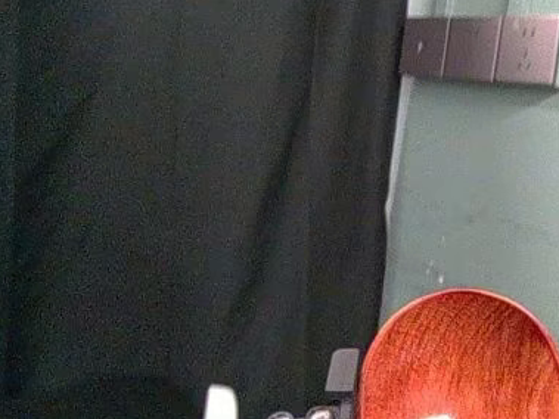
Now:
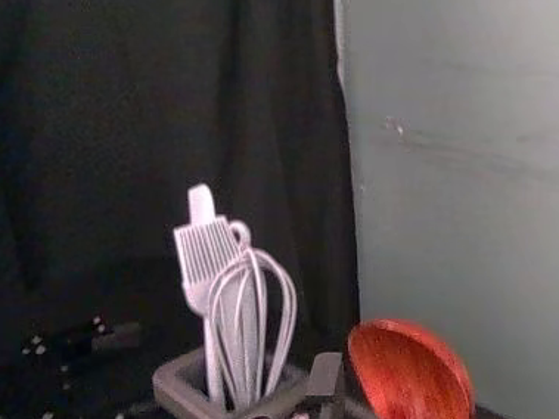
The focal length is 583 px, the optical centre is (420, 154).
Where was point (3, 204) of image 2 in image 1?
[6, 301]
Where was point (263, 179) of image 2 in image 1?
[284, 307]
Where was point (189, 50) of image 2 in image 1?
[237, 164]
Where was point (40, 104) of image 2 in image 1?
[74, 199]
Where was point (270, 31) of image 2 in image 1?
[323, 155]
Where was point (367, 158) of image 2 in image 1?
[399, 302]
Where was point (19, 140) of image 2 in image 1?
[42, 235]
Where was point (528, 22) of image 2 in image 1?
out of view
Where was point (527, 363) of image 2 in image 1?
out of view
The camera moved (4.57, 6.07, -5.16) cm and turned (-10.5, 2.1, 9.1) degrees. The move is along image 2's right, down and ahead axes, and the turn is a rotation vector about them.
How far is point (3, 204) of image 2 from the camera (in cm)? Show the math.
Match in image 1: (6, 301)
Lens distortion: too large to triangulate
Depth ≈ 73.1 cm
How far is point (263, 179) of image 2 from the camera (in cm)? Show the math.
Match in image 1: (284, 307)
Lens distortion: small
Corrected for the turn = (284, 307) rotated by (10.5, -2.1, -9.1) degrees = (283, 219)
Parallax in y = 219 - 179 = 40 px
Pixels from centre = 219 - 154 = 65 px
Depth = (focal length · move down - pixels from centre · move ahead) / parallax = (583 · 6.07 - 65 · (-5.16)) / 40 = (3538.81 - (-335.4)) / 40 = 3874.21 / 40 = 96.9 cm
